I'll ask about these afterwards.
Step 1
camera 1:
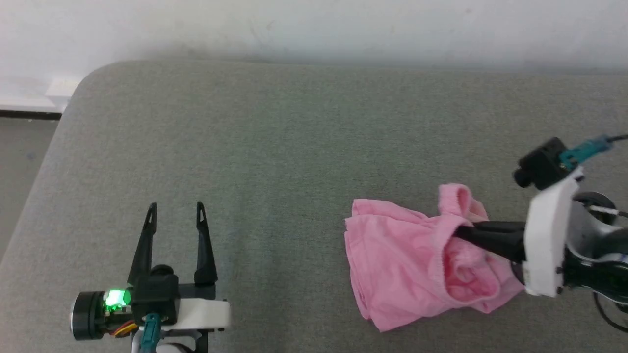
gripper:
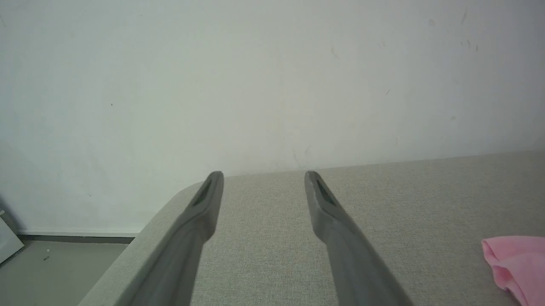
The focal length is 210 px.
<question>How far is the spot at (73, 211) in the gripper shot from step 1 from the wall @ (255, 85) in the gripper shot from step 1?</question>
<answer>89 centimeters</answer>
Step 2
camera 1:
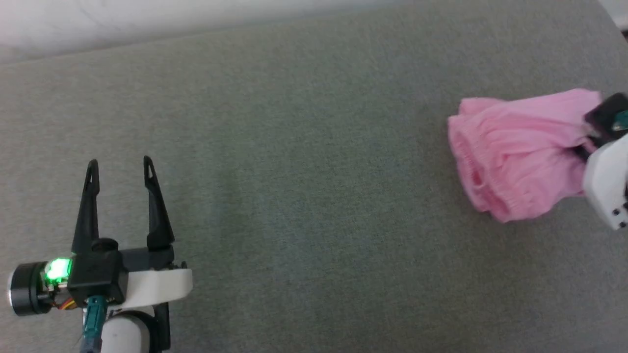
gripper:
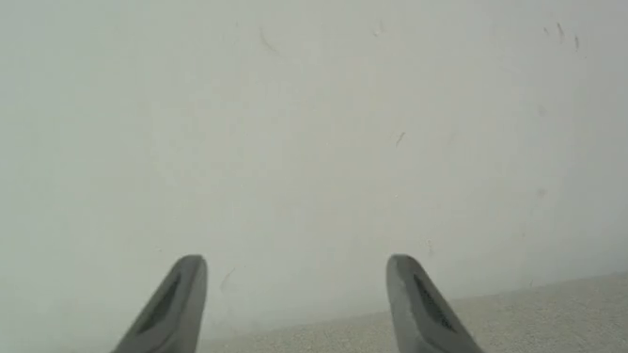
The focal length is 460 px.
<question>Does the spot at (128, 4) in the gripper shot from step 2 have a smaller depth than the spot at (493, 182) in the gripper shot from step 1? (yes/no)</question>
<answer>no</answer>
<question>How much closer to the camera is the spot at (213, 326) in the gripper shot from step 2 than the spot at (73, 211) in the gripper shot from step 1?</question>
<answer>27 centimeters</answer>
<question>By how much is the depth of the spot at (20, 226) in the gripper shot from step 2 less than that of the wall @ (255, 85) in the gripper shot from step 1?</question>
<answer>7 centimeters</answer>
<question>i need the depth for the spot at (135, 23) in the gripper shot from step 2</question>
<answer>42 centimeters</answer>
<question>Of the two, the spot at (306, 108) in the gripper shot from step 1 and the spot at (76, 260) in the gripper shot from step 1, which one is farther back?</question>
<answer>the spot at (76, 260) in the gripper shot from step 1</answer>
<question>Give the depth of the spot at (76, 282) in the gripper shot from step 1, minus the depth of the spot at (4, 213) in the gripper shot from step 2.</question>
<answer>26 centimeters</answer>
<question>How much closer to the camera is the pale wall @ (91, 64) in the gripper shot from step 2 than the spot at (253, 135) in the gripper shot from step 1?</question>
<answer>16 centimeters</answer>
